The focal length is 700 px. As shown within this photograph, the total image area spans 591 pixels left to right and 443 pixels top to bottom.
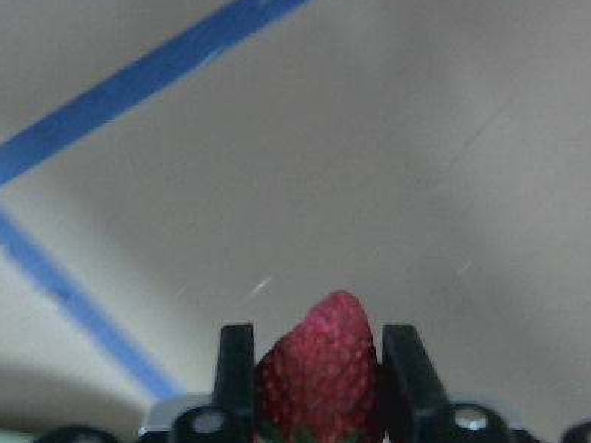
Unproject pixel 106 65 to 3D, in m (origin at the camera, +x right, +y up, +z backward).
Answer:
(-0.047, 0.039, -0.171)

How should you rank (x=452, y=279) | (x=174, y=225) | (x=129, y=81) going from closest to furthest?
(x=129, y=81) → (x=174, y=225) → (x=452, y=279)

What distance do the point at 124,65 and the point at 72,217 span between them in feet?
0.155

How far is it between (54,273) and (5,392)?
0.165 ft

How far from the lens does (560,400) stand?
0.250 metres

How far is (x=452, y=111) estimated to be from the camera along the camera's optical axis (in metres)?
0.187

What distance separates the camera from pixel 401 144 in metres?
0.191

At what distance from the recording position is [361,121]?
18.6cm

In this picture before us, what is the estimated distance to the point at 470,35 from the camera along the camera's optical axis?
6.96 inches

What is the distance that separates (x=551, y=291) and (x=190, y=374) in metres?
0.117

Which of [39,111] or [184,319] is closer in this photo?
[39,111]

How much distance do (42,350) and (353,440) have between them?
118 millimetres

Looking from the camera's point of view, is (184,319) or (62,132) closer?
(62,132)

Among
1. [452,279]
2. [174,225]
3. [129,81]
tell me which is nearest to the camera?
[129,81]

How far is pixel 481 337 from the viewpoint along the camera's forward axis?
0.757 ft

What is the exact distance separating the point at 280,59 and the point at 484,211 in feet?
0.249

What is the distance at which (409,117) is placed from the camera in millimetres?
187

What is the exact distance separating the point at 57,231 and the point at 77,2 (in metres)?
0.065

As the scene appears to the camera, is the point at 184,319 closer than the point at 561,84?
No

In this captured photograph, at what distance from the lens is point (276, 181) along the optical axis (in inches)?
7.59

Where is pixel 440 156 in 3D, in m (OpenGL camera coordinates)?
(0.040, 0.018, -0.194)

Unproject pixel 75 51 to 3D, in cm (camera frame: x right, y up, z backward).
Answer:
(-5.4, 4.2, -16.8)

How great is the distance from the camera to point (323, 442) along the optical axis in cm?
13.7
